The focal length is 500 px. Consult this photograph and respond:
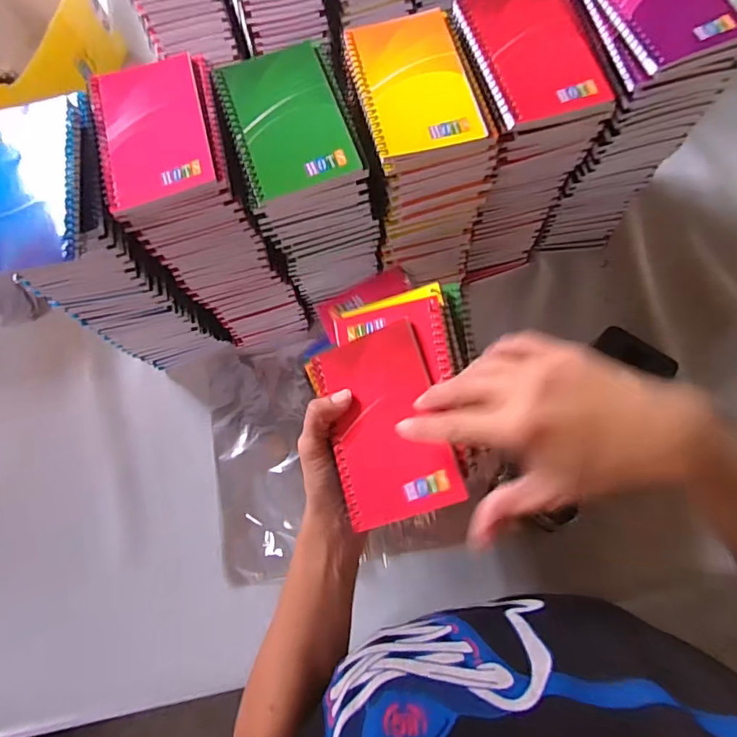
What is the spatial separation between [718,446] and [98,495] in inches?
23.00

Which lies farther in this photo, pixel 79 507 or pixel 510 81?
pixel 79 507

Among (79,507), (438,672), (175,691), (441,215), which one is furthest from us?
(79,507)

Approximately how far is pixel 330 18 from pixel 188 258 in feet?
1.22

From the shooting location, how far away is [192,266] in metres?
0.45

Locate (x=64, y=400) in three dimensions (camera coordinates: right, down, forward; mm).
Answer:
(-368, 39, 604)

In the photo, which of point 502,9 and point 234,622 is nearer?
point 502,9

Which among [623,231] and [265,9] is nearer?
[265,9]

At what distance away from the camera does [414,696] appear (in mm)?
273

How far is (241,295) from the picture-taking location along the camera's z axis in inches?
20.09

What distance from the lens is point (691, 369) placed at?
577mm

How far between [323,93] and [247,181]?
0.307ft

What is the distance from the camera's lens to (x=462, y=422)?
0.925ft

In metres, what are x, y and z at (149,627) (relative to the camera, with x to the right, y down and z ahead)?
(-0.229, 0.270, 0.521)

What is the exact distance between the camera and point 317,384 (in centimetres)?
37.6

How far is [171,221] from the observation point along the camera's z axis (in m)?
0.39

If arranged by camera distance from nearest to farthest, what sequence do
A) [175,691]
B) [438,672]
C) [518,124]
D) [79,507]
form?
[438,672], [518,124], [175,691], [79,507]

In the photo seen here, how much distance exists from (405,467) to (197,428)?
33.4 cm

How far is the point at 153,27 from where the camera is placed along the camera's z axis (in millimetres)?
548

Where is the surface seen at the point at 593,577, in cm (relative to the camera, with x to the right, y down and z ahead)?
(21.0, 19.5, 46.6)

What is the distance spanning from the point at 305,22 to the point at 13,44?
444 mm

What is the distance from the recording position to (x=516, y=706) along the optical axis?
0.847 ft

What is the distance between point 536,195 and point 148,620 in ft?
1.94
